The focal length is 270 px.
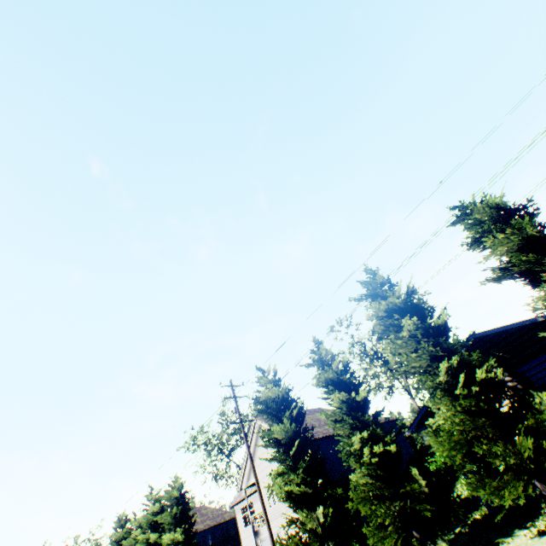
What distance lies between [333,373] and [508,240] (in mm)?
10480

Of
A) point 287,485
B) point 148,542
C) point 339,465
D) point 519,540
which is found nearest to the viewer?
point 519,540

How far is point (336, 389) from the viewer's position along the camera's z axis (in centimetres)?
1559

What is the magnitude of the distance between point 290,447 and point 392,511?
696cm

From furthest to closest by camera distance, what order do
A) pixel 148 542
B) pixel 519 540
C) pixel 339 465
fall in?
pixel 148 542 > pixel 339 465 > pixel 519 540

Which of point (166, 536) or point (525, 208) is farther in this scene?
point (166, 536)

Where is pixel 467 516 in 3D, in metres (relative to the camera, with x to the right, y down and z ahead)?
(9.82, 12.27, 13.75)

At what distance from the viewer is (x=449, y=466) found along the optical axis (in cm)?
2217

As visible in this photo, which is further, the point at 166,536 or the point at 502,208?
the point at 166,536

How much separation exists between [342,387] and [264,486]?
8.09m

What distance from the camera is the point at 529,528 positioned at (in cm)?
1001

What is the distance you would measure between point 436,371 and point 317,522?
1003 centimetres

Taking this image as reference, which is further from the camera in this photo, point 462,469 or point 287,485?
point 287,485

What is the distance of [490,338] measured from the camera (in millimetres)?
14117

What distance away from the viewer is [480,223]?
38.8ft

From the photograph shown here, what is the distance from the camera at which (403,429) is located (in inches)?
2473

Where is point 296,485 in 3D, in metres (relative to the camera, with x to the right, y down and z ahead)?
(1.35, 12.20, 15.71)

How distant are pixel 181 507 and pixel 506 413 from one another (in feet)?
93.1

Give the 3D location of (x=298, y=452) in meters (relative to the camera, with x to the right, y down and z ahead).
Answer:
(1.59, 11.36, 17.27)

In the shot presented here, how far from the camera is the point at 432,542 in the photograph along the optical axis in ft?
34.7

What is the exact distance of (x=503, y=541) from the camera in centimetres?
1015

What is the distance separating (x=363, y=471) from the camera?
12836 mm

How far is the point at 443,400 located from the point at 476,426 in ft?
4.70
